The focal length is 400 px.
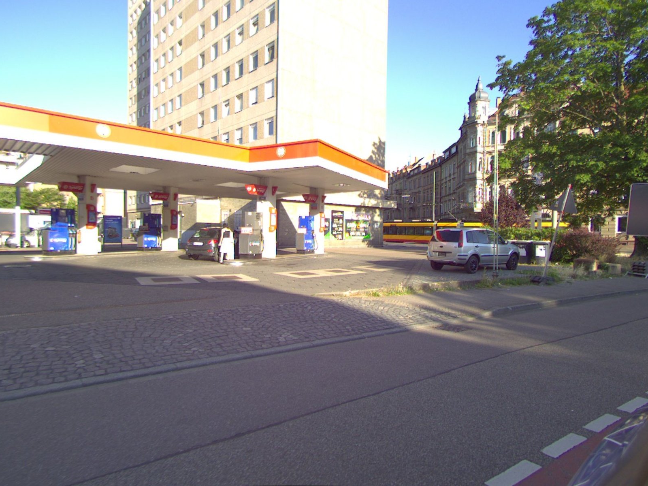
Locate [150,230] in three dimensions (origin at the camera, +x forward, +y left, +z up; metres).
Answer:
(20.47, 9.13, 0.61)

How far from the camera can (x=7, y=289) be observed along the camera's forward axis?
838cm

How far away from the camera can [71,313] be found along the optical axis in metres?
6.53

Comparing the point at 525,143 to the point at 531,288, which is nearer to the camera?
the point at 531,288

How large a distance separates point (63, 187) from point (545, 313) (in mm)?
18048

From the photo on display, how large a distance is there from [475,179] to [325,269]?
5168cm

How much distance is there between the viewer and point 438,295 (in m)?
9.72

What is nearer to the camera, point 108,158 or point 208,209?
point 108,158

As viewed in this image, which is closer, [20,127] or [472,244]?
[20,127]

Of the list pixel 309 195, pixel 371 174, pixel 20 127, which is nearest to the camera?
pixel 20 127

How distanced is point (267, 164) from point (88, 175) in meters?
8.63

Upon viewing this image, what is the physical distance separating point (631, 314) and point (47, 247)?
754 inches

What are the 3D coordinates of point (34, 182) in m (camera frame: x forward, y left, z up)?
(20.04, 15.23, 3.08)

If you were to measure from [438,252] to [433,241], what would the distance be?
1.55ft

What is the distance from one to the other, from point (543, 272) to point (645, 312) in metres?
4.49

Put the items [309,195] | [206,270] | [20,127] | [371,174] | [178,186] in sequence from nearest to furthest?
[20,127] < [206,270] < [371,174] < [309,195] < [178,186]

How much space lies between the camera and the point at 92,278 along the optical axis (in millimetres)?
10653

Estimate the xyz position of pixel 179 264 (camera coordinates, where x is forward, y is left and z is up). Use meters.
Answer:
(14.92, 5.50, -0.78)

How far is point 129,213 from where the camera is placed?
67781mm

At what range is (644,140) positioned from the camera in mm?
19529

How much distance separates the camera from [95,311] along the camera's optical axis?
6765 mm

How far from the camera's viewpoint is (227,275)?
12.1 m

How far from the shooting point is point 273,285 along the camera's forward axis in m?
10.5
